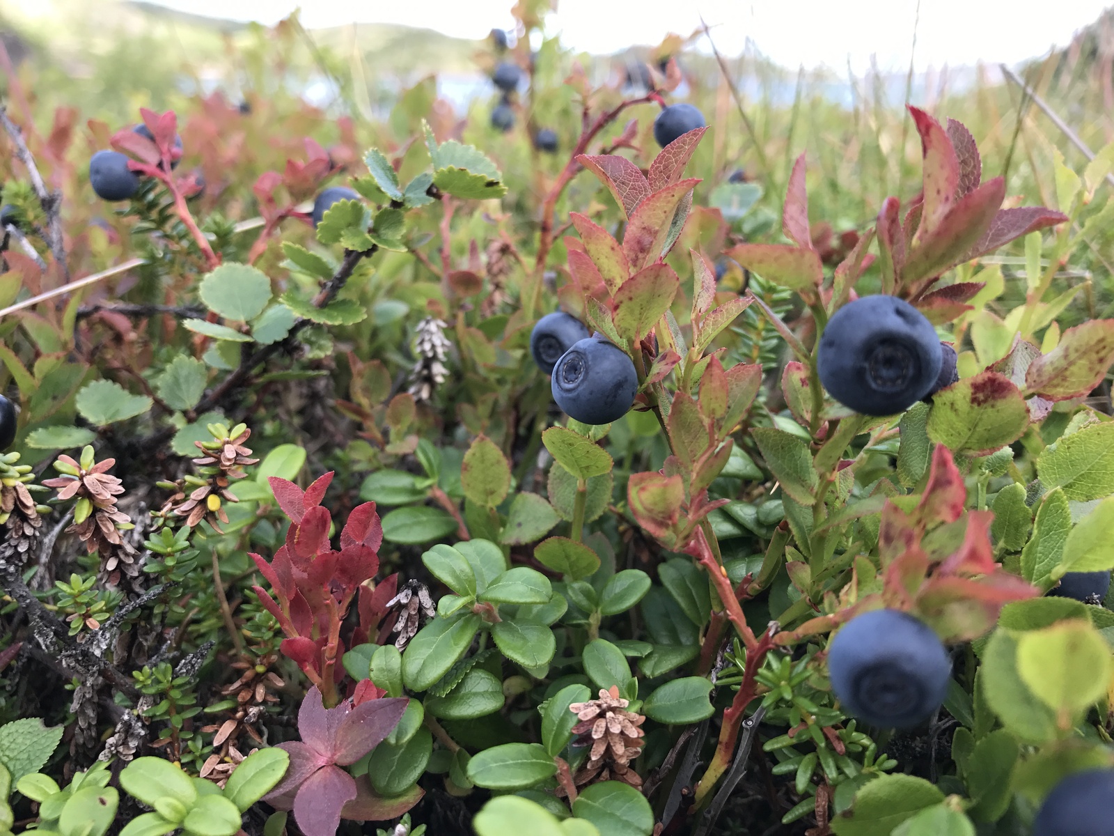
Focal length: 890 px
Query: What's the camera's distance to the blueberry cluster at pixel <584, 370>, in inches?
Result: 3 in
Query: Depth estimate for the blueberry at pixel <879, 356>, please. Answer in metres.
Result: 0.06 m
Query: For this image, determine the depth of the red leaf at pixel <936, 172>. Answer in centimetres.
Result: 6 cm
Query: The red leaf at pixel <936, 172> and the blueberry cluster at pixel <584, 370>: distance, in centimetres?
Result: 3 cm
